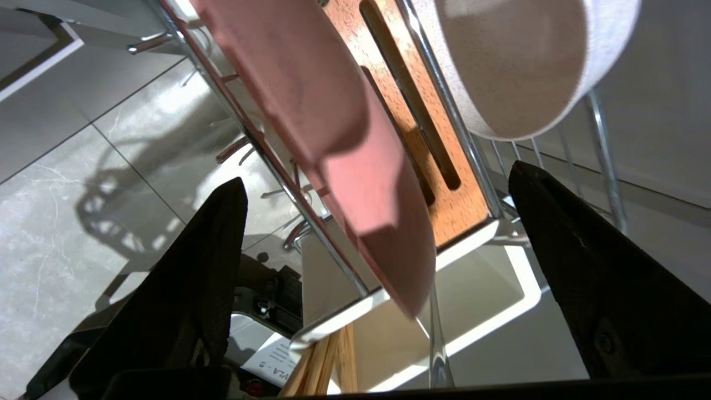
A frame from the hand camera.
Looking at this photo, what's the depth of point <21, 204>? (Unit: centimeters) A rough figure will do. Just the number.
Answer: 72
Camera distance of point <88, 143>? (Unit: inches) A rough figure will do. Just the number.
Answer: 28
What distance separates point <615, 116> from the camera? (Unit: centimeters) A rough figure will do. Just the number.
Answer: 36
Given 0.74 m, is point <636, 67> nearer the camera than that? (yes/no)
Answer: yes
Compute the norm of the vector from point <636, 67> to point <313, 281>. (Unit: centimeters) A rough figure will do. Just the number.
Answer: 33
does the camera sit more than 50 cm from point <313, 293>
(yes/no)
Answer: no
